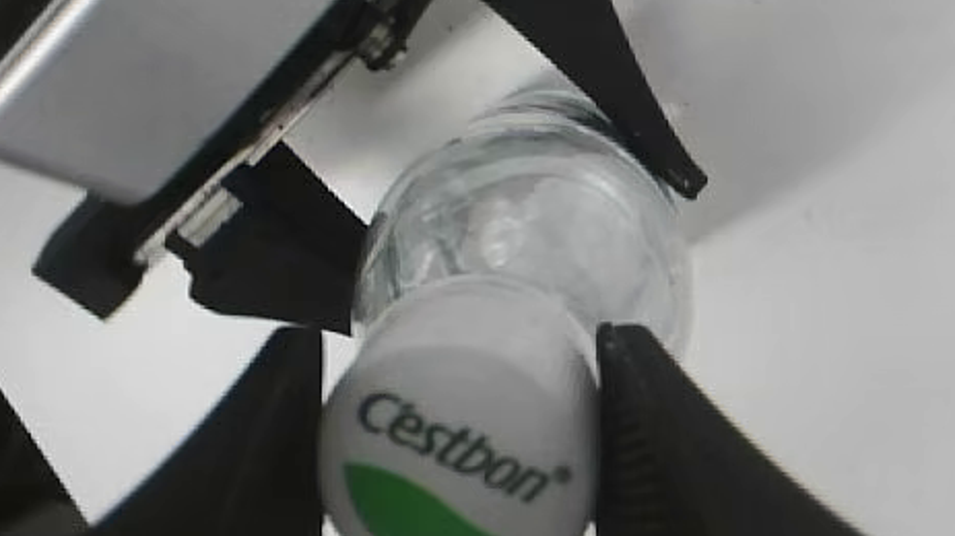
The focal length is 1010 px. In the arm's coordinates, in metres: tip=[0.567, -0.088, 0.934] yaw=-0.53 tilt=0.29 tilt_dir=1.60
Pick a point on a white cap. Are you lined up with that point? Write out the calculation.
White cap: at (458, 440)
Where the gripper would land: (463, 408)
Gap right in the picture ≈ 0.002 m
Gap up in the picture ≈ 0.005 m (as if seen from straight overhead; perspective puts the point's pixel below the landing spot)
Picture right, in the arm's axes = (cos(yaw), sin(yaw)) = (cos(-0.53), sin(-0.53)) = (0.863, -0.506)
Picture up, in the arm's axes = (-sin(yaw), cos(yaw)) = (0.506, 0.863)
Move = gap right × picture right + gap up × picture up = 0.002 × (0.863, -0.506) + 0.005 × (0.506, 0.863) = (0.004, 0.003) m
Goal = tip + move = (0.567, -0.088) + (0.004, 0.003) = (0.571, -0.085) m
Distance to move = √(0.004² + 0.003²) = 0.005 m
Lined up (within 0.02 m)? 0.005 < 0.02, so yes
